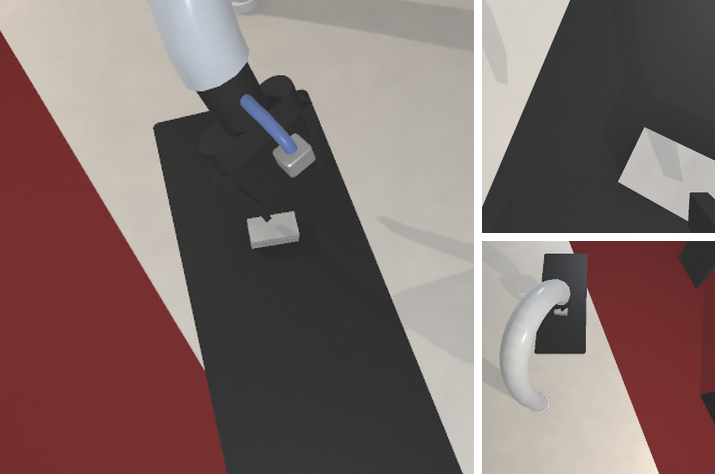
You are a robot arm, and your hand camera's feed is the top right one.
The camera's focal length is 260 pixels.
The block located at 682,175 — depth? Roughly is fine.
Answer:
Estimated at 0.15 meters.
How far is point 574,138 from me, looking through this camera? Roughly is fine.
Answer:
0.19 meters.
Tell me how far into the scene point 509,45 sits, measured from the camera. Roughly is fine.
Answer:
Estimated at 0.22 meters.
